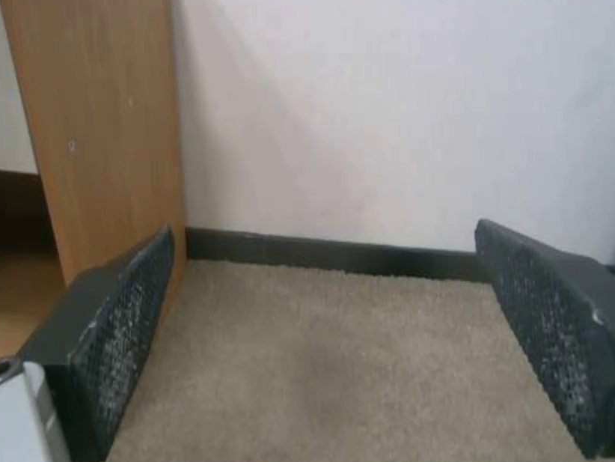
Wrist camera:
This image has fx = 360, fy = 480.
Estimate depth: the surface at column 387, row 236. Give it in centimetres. 73.3 centimetres
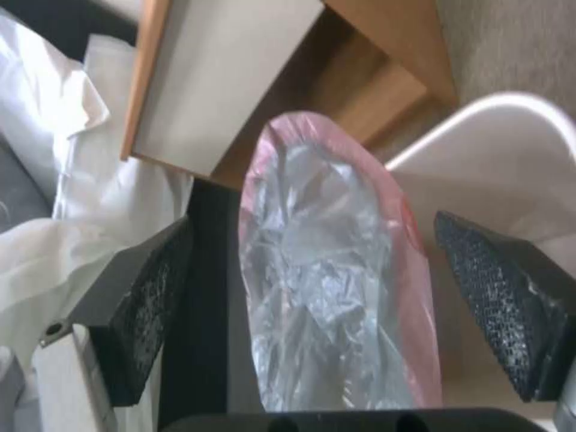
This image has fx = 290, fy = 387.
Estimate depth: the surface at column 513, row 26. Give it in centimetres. 42.6 centimetres
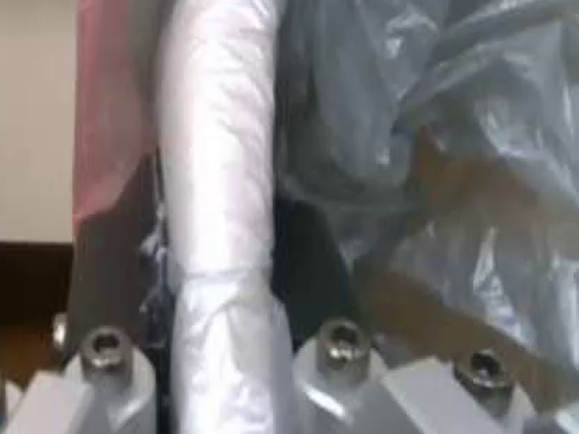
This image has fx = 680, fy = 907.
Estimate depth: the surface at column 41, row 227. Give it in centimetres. 36.3 centimetres
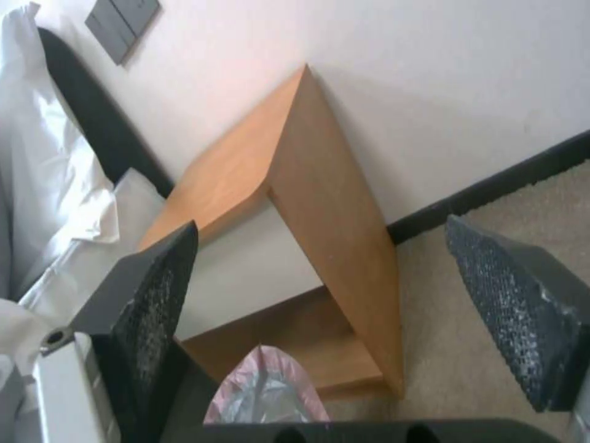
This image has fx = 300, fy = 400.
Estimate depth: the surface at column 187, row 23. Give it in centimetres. 63.0 centimetres
